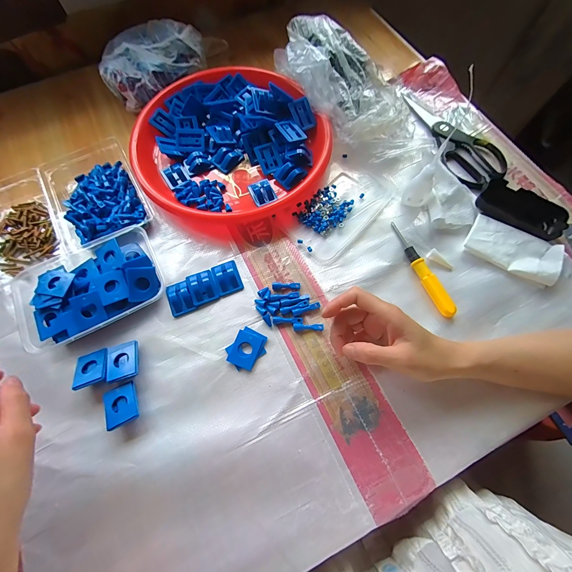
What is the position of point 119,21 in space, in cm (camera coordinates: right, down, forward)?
(-31.9, -50.6, 53.1)

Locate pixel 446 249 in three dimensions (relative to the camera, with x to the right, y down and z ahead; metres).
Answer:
(0.226, -0.052, 0.390)

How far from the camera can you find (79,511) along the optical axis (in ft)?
0.936

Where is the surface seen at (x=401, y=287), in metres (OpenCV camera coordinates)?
(0.155, 0.001, 0.372)

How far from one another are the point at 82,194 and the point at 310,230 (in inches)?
13.21

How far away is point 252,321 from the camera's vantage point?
1.166 feet

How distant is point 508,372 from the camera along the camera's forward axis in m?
0.290

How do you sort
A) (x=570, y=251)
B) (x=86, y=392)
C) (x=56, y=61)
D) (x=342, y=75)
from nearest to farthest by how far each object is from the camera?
(x=86, y=392), (x=570, y=251), (x=342, y=75), (x=56, y=61)

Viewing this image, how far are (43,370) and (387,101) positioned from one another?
0.599 m

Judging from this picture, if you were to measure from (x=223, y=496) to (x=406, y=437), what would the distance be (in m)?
0.204

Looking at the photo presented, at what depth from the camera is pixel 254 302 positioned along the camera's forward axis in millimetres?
364

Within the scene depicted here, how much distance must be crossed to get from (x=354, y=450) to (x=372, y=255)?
9.47 inches

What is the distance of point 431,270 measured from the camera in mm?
371

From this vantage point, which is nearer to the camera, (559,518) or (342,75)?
(342,75)

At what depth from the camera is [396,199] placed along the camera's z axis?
41.9 centimetres

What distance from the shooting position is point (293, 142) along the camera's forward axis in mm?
426

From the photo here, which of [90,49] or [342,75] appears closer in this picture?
[342,75]

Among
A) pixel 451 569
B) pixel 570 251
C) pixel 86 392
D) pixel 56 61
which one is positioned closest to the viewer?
pixel 451 569

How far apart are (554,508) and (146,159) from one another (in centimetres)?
187.0

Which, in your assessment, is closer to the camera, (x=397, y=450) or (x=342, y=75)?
(x=397, y=450)

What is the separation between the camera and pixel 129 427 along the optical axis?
12.32 inches

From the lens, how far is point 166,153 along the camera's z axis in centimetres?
42.9

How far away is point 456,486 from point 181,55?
75.3cm
